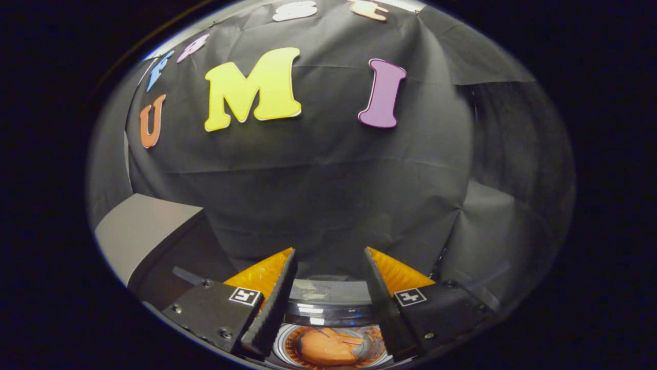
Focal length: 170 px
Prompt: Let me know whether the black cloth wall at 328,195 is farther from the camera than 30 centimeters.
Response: yes

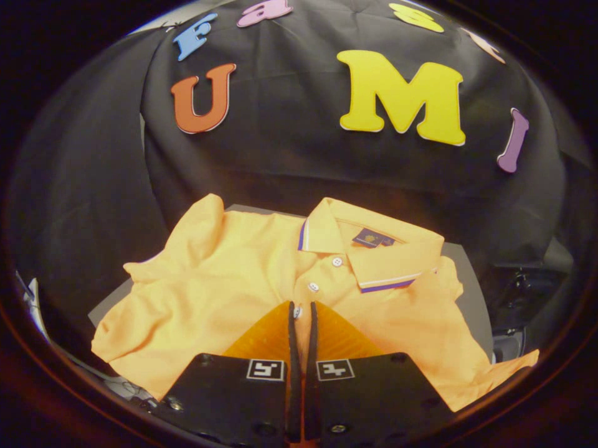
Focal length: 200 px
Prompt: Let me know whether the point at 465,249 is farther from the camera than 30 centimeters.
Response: yes

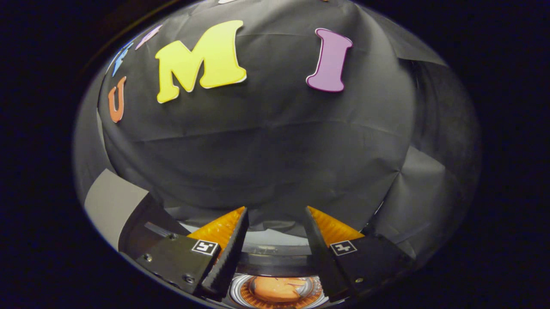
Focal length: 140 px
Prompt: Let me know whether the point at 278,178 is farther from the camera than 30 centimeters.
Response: yes

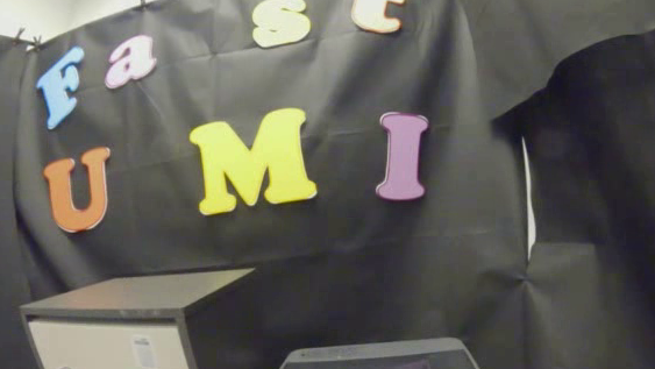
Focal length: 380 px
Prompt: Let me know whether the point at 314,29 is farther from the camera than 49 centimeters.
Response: yes

